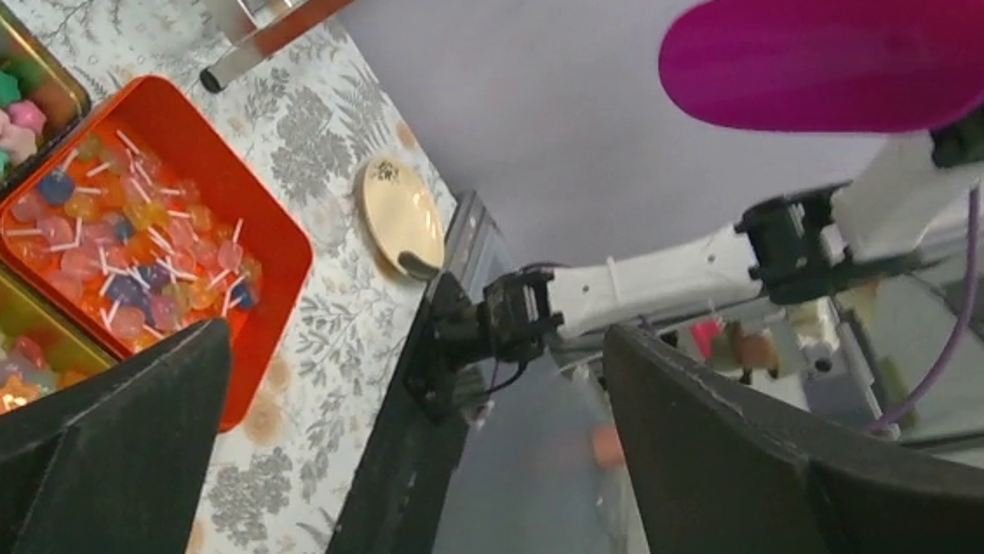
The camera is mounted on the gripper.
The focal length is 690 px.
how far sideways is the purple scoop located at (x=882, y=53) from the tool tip 17.1 cm to the right
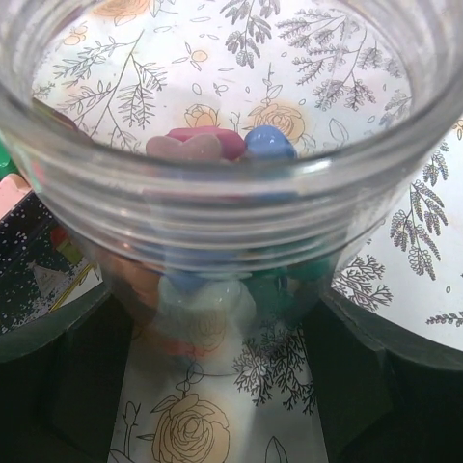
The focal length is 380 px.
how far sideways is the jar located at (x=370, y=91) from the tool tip 8.2 cm to the right
